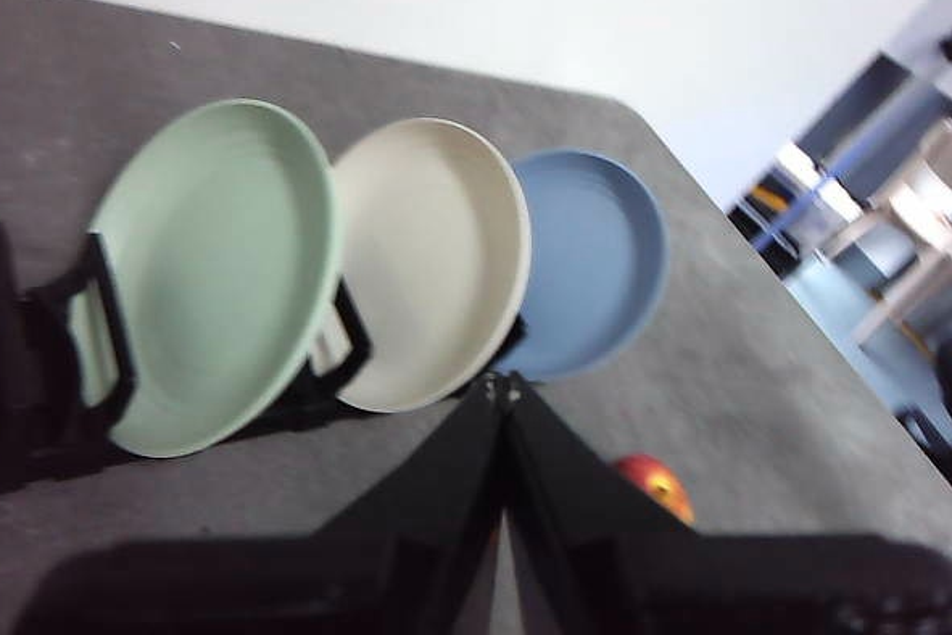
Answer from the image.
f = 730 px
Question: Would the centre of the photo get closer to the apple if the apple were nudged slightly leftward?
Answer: Yes

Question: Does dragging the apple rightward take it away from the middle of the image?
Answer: Yes

